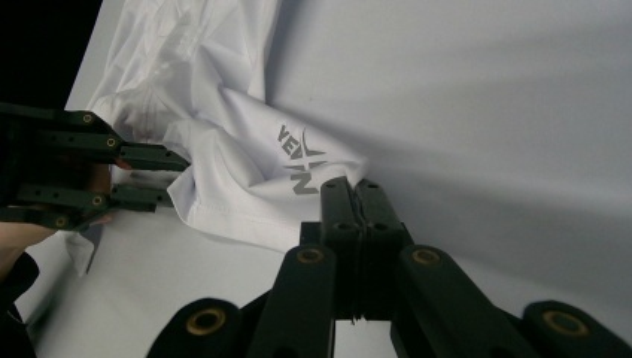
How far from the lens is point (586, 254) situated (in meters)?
0.083

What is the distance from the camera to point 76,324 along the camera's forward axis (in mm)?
289

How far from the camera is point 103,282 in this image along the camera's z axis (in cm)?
27.5

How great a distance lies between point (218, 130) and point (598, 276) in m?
0.176

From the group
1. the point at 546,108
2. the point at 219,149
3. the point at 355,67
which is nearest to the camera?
the point at 546,108

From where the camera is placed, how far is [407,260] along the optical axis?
6.8 cm

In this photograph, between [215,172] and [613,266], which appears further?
[215,172]

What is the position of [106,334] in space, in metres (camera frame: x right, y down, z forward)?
(-0.159, 0.119, 0.245)

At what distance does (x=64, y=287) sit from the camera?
0.335 meters

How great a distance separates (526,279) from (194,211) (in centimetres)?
16.5

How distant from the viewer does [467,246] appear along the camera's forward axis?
0.102m

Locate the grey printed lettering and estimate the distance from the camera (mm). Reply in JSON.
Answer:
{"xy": [300, 160], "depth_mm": 147}

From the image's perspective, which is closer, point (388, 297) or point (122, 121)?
point (388, 297)

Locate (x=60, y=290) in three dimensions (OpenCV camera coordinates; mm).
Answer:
(-272, 119, 343)

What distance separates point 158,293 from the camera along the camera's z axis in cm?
21.2

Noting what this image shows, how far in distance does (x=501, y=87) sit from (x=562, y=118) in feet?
0.070

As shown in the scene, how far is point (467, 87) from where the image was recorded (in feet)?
0.380

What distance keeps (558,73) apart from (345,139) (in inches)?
2.99
